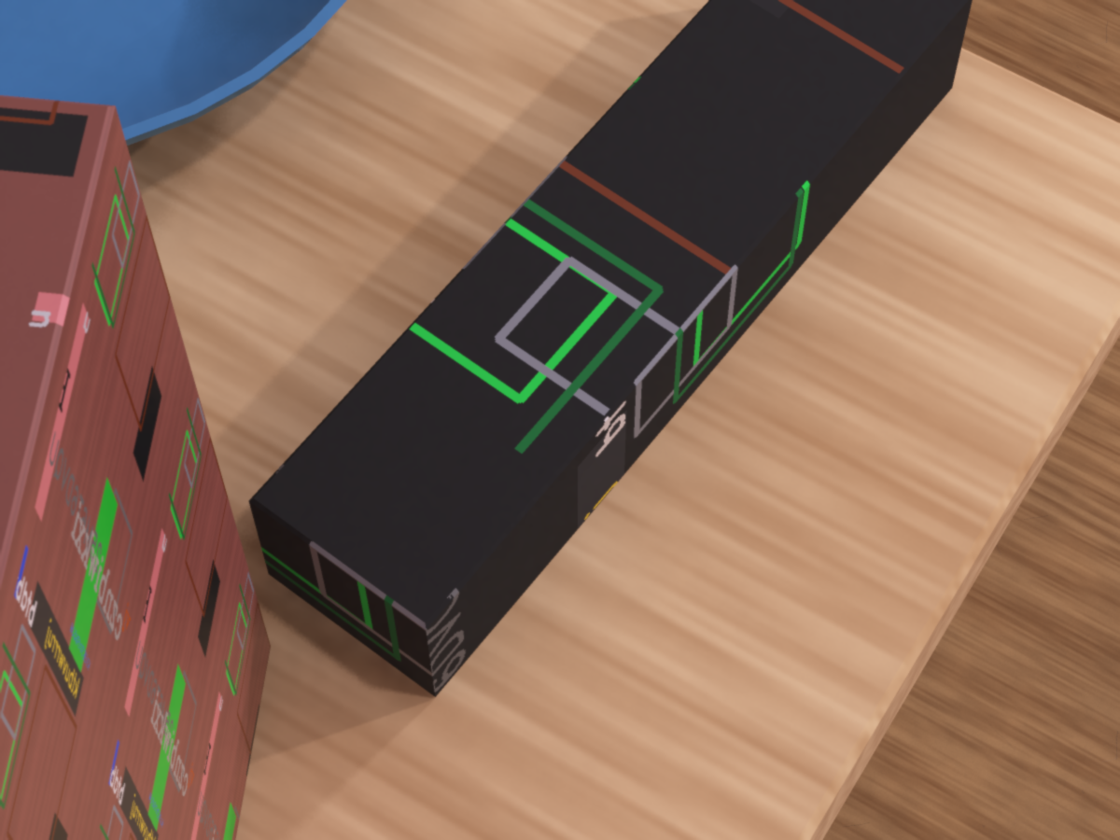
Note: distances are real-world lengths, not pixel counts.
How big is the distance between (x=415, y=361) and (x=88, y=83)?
0.419 feet

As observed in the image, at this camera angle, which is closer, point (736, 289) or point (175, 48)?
point (736, 289)

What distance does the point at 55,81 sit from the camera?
1.919ft

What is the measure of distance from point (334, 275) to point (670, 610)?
111mm

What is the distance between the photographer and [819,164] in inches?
20.99

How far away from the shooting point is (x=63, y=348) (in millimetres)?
332

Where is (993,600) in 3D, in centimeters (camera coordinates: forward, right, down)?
(153.1, 26.6, 11.1)

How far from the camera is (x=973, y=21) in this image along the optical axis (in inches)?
68.24

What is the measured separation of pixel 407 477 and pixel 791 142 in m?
0.113

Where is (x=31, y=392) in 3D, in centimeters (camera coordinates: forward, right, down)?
(32.6, -6.9, -0.4)

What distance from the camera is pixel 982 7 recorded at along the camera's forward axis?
68.48 inches

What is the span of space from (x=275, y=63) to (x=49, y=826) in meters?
0.232

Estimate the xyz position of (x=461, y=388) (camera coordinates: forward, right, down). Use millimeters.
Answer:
(509, -20, -6)

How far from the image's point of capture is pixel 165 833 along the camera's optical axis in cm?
43.2

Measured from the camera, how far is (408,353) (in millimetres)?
513

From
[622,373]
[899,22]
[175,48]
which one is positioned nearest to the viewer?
[622,373]

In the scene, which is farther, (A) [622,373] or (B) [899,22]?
(B) [899,22]

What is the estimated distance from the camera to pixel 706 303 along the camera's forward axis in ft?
1.700

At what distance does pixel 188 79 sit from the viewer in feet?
1.892

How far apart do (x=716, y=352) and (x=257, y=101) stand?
12.8 cm

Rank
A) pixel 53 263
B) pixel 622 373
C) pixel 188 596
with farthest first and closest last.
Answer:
1. pixel 622 373
2. pixel 188 596
3. pixel 53 263

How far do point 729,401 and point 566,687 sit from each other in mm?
76

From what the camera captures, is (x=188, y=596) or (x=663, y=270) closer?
(x=188, y=596)
